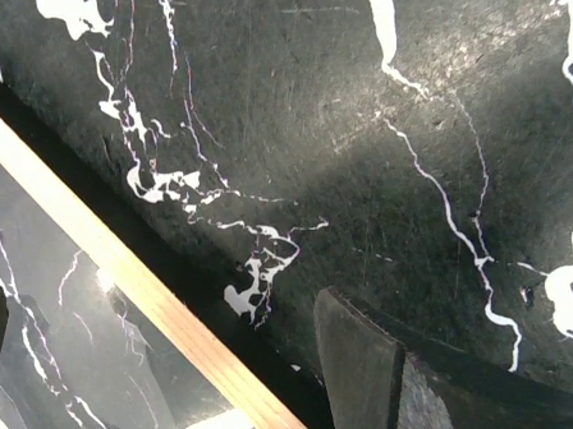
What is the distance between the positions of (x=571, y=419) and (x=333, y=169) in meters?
0.125

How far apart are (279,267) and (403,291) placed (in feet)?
0.131

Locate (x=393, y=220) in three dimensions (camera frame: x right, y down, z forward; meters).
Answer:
(0.031, 0.002, 0.174)

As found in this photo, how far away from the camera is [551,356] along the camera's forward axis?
0.167 meters

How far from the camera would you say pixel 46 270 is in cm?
22.7

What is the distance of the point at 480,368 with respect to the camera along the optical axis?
95 millimetres

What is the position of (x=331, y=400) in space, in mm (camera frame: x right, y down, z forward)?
(10, 45, 136)

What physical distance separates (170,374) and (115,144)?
0.093m

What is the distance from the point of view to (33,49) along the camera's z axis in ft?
0.684

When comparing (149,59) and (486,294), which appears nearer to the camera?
(486,294)

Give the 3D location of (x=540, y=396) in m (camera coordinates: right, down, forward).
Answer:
(0.033, 0.024, 0.079)

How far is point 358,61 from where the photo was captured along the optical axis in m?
0.169

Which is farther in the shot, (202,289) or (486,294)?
(202,289)

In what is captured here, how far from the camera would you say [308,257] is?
0.185 m

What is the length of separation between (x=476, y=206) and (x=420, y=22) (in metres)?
0.053

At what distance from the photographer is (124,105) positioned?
0.652 feet

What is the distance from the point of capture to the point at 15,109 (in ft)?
0.712

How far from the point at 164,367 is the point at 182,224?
0.197 ft

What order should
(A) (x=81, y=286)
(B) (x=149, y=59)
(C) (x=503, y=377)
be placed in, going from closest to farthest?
(C) (x=503, y=377), (B) (x=149, y=59), (A) (x=81, y=286)

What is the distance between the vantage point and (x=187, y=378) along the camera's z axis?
211 mm

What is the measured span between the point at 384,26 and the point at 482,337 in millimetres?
94

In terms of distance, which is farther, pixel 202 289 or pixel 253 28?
pixel 202 289

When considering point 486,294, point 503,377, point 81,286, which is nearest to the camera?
point 503,377
